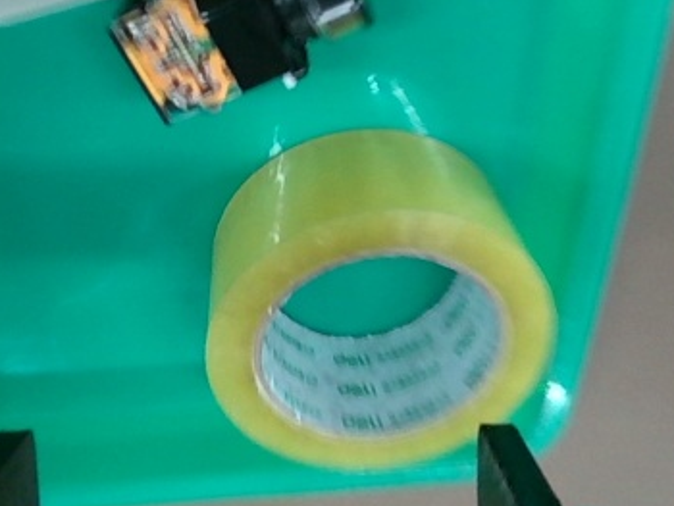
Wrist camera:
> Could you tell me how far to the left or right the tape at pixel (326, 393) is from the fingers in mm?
For the tape: 17 mm right.
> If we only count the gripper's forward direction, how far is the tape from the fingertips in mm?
100 mm forward.
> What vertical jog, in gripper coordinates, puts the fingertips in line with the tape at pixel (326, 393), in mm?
The gripper should go 30 mm down.
